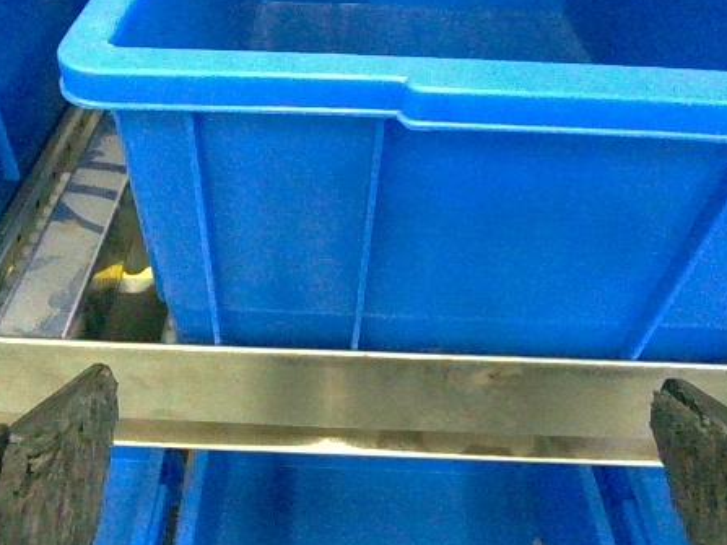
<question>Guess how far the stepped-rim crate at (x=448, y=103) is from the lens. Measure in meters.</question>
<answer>0.197 m</answer>
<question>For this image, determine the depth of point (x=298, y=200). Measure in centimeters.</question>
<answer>24.1 cm</answer>
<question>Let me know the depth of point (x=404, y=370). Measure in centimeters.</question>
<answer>27.8 cm</answer>
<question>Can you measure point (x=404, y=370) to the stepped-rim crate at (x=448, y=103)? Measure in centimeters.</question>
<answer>12.3 cm</answer>
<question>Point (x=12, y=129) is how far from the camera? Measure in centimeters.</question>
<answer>38.1 cm</answer>
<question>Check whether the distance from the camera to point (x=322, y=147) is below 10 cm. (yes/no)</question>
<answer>No</answer>
